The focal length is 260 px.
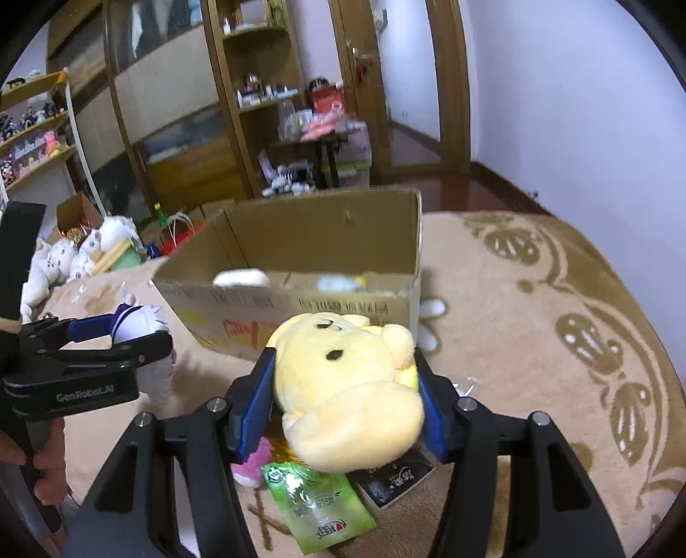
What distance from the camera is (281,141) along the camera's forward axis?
3.730ft

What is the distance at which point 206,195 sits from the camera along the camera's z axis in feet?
4.442

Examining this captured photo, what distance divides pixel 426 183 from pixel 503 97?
87.3 cm

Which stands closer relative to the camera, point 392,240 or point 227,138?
point 392,240

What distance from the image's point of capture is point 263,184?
1.334 m

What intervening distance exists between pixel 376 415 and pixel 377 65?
1.987 metres

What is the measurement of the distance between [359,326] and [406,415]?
0.195 ft

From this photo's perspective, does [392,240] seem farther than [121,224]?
No

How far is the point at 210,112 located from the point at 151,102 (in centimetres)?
37.1

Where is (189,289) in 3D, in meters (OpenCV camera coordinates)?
(-0.128, 0.004, 0.196)

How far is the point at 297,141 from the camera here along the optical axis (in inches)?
41.12

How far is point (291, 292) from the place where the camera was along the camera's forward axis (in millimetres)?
162

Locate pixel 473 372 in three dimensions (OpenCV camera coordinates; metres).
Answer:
(0.118, 0.078, 0.207)

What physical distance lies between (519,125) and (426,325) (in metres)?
1.616

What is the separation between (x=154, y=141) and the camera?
109.3cm

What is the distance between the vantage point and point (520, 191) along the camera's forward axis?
129.1cm

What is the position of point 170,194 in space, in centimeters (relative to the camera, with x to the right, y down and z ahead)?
(-106.5, -56.3, 132.2)

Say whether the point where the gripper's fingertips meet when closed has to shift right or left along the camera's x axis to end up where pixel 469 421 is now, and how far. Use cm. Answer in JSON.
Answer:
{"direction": "right", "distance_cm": 3.6}

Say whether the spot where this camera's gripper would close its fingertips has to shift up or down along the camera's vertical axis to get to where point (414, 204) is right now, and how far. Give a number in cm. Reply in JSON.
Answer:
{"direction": "up", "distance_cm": 11.5}

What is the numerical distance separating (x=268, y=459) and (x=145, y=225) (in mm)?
1841

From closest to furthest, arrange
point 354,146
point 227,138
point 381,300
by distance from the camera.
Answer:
point 381,300, point 227,138, point 354,146

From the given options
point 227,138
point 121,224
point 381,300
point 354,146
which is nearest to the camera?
point 381,300

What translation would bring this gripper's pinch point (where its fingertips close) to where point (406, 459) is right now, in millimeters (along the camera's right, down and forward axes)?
(42, 81, 17)

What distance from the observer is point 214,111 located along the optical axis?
106.1 cm

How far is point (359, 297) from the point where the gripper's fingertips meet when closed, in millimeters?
38

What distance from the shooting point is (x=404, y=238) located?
0.277 m

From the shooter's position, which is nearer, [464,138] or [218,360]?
[218,360]
